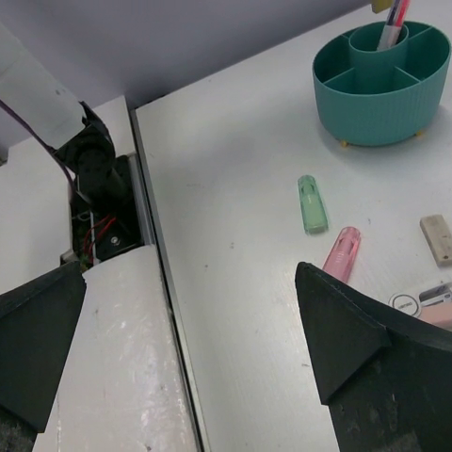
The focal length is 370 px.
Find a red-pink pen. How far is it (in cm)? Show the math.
Position in the image: (338, 266)
Edges: (333, 247), (354, 257)
Apparent span = √((354 - 333)² + (257 - 247)²) = 23 px
Actual span ≈ 2.4 cm
Distance from the camera = focal length × actual span / apparent span = 370 × 2.4 / 23 = 38.6 cm
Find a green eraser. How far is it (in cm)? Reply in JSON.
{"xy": [313, 211], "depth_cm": 43.4}
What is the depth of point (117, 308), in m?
0.45
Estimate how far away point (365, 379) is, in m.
0.09
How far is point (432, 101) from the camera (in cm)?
41.5
